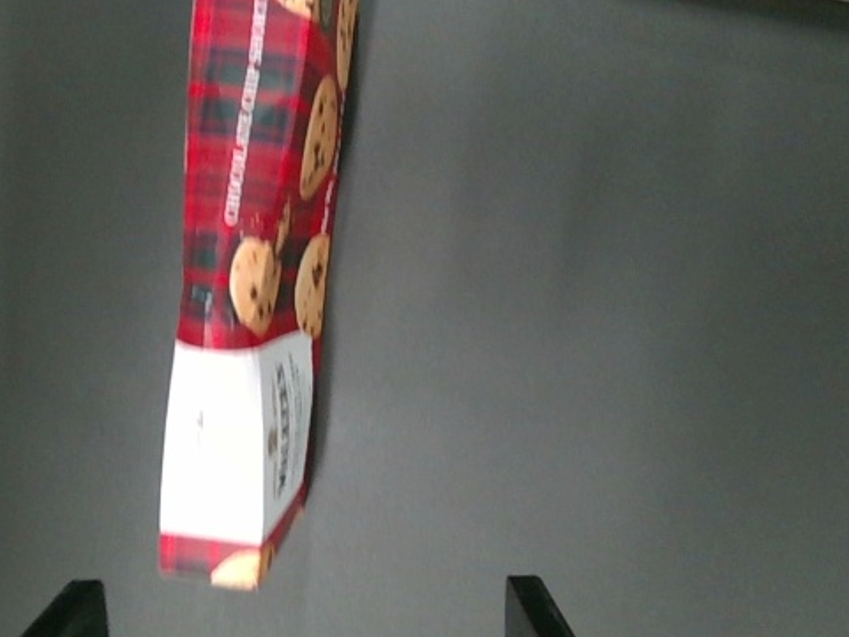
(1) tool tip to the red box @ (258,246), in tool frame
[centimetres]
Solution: Left by 1.9 cm, up by 7.9 cm and forward by 8.2 cm.
